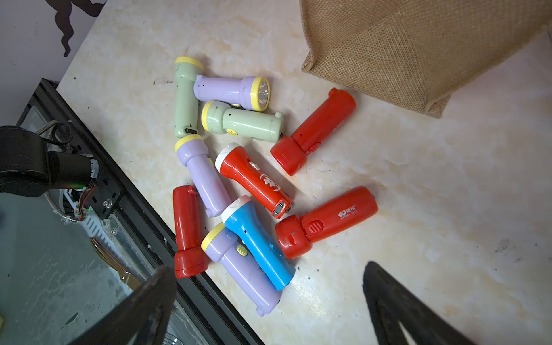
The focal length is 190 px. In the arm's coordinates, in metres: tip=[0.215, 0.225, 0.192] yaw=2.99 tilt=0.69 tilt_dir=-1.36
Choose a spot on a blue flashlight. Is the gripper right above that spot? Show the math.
Blue flashlight: pixel (240, 218)
Going straight down, the gripper lands at: (303, 234)
Error right in the picture ≈ -0.081 m
Error up in the picture ≈ 0.014 m
Picture right, in the arm's axes = (cos(yaw), sin(yaw)) = (cos(2.99), sin(2.99)) = (-0.989, 0.151)
Picture up, in the arm's axes = (-sin(yaw), cos(yaw)) = (-0.151, -0.989)
Move = error right * picture right + error up * picture up = -0.081 * (-0.989, 0.151) + 0.014 * (-0.151, -0.989) = (0.078, -0.026) m
Goal = tip + move = (0.215, 0.225) + (0.078, -0.026) = (0.293, 0.199) m
Distance to move = sqrt(0.078^2 + (-0.026)^2) = 0.082 m
Lined up (within 0.02 m)? 0.082 >= 0.02, so no
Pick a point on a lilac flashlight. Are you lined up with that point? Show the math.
Lilac flashlight: pixel (221, 246)
Going straight down, the gripper lands at: (303, 234)
Error right in the picture ≈ -0.109 m
Error up in the picture ≈ -0.021 m
Picture right, in the arm's axes = (cos(yaw), sin(yaw)) = (cos(2.99), sin(2.99)) = (-0.989, 0.151)
Picture up, in the arm's axes = (-sin(yaw), cos(yaw)) = (-0.151, -0.989)
Move = error right * picture right + error up * picture up = -0.109 * (-0.989, 0.151) + (-0.021) * (-0.151, -0.989) = (0.111, 0.004) m
Goal = tip + move = (0.215, 0.225) + (0.111, 0.004) = (0.326, 0.229) m
Distance to move = sqrt(0.111^2 + 0.004^2) = 0.111 m
Lined up (within 0.02 m)? 0.111 >= 0.02, so no
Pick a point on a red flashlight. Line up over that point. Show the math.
Red flashlight: pixel (353, 206)
Going straight down, the gripper lands at: (303, 234)
Error right in the picture ≈ 0.058 m
Error up in the picture ≈ 0.031 m
Picture right, in the arm's axes = (cos(yaw), sin(yaw)) = (cos(2.99), sin(2.99)) = (-0.989, 0.151)
Picture up, in the arm's axes = (-sin(yaw), cos(yaw)) = (-0.151, -0.989)
Move = error right * picture right + error up * picture up = 0.058 * (-0.989, 0.151) + 0.031 * (-0.151, -0.989) = (-0.062, -0.022) m
Goal = tip + move = (0.215, 0.225) + (-0.062, -0.022) = (0.153, 0.203) m
Distance to move = sqrt((-0.062)^2 + (-0.022)^2) = 0.066 m
Lined up before moving (within 0.02 m)? 0.066 >= 0.02, so no
